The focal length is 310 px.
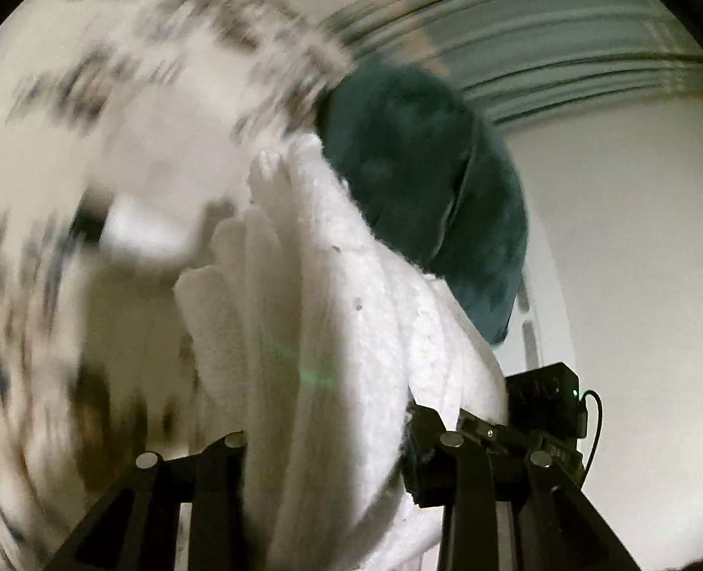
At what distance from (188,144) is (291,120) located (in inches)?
10.59

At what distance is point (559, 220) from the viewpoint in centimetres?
94.6

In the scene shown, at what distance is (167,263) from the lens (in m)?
0.303

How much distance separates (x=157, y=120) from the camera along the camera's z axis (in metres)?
0.305

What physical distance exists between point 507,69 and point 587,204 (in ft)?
2.179

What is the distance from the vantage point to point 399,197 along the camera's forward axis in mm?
589

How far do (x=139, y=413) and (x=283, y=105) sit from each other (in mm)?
590

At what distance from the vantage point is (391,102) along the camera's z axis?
21.87 inches

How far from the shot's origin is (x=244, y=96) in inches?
17.67

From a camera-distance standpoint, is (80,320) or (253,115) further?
(253,115)

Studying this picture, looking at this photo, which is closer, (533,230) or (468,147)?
(468,147)

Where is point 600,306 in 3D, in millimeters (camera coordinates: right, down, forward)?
(808, 53, 744)

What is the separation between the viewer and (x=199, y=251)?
0.345 meters

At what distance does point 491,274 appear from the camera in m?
0.743

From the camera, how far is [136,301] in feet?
0.869

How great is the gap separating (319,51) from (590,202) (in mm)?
1099

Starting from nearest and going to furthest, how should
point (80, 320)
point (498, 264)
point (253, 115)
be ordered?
point (80, 320)
point (253, 115)
point (498, 264)

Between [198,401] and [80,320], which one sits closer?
[80,320]

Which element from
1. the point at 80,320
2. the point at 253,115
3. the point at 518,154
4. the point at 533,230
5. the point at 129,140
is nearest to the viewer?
the point at 80,320

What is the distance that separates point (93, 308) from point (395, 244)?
0.517 meters

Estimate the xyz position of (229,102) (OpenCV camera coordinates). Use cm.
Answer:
(-20.0, -31.2, 41.9)

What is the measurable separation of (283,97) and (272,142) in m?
0.146

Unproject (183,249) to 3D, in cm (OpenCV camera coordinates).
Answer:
(-20.1, -4.6, 32.5)
